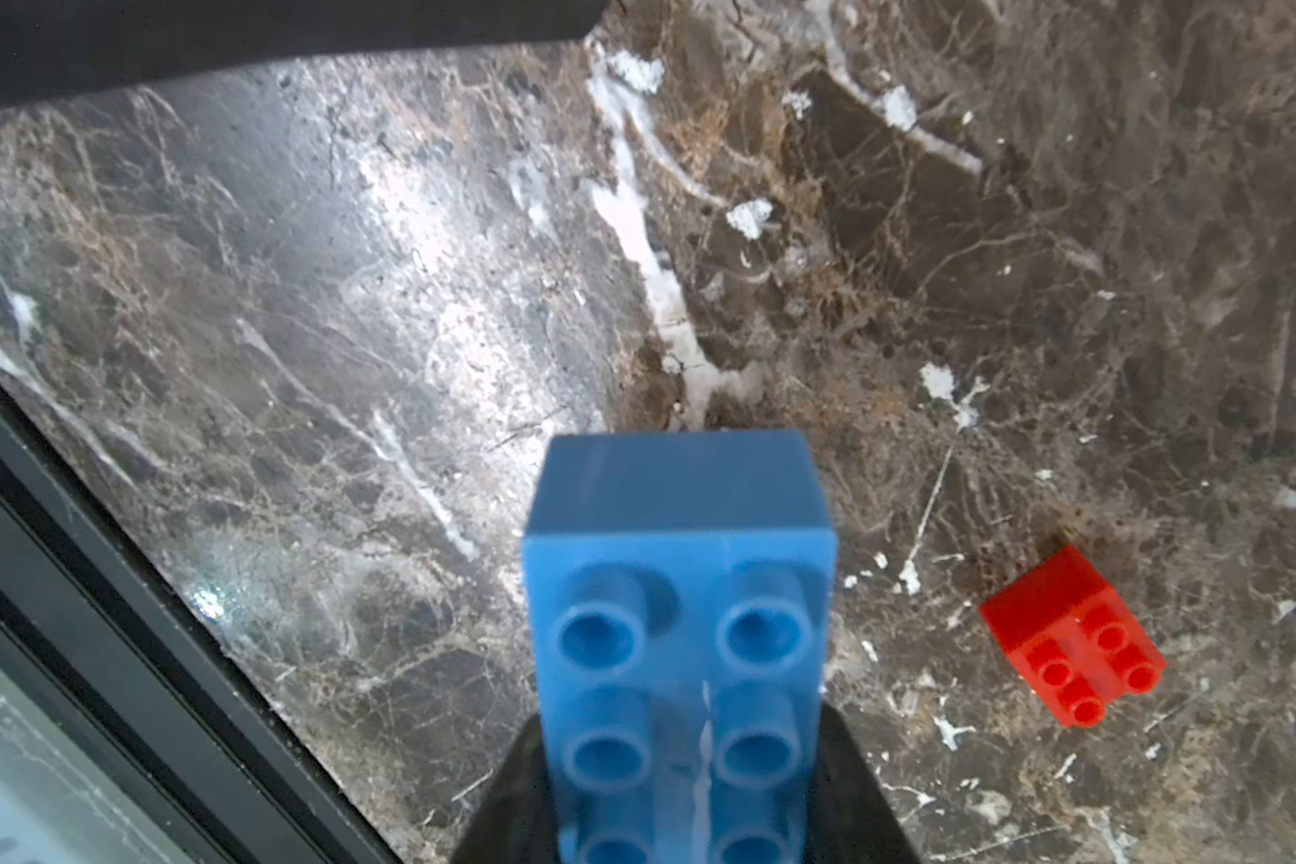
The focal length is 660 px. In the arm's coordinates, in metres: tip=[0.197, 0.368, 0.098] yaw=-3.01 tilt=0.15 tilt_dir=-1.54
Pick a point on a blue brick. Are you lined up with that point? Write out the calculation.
Blue brick: pixel (681, 535)
Spot straight below the gripper: (687, 749)
Gap right in the image ≈ -0.001 m
Gap up in the image ≈ 0.043 m
Image right, in the arm's axes = (cos(yaw), sin(yaw)) = (cos(-3.01), sin(-3.01)) = (-0.991, -0.131)
Image up, in the arm's axes = (-sin(yaw), cos(yaw)) = (0.131, -0.991)
Move = gap right × image right + gap up × image up = -0.001 × (-0.991, -0.131) + 0.043 × (0.131, -0.991) = (0.007, -0.042) m
Target = tip + move = (0.197, 0.368) + (0.007, -0.042) = (0.204, 0.326) m
Distance to move = √(0.007² + (-0.042)²) = 0.043 m
Lined up (within 0.02 m)? 0.043 ≥ 0.02, so no
